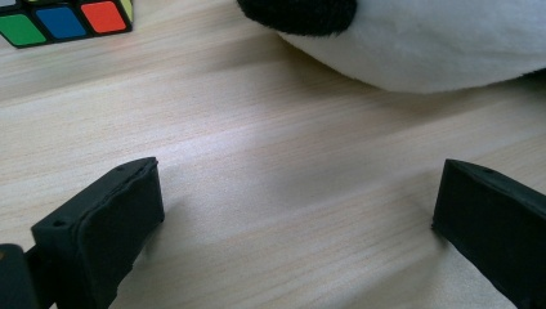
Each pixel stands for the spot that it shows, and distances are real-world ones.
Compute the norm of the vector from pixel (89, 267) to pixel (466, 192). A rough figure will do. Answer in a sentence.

distance from pixel (89, 267) to pixel (466, 192) is roughly 90 millimetres

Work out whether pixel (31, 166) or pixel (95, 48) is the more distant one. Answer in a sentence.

Of pixel (31, 166) and pixel (95, 48), the more distant from the viewpoint is pixel (95, 48).

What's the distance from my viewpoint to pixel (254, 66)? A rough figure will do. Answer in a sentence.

The range from the camera to pixel (254, 66) is 129 millimetres.

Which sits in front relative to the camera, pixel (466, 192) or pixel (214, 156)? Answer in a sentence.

Measured from the camera, the closer of pixel (466, 192) and pixel (214, 156) is pixel (466, 192).

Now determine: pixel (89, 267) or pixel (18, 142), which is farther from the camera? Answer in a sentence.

Measured from the camera, the farther of pixel (89, 267) and pixel (18, 142) is pixel (18, 142).

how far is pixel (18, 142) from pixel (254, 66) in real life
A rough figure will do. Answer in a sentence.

The straight-line distance between pixel (254, 66) and pixel (18, 142) is 101 millimetres.

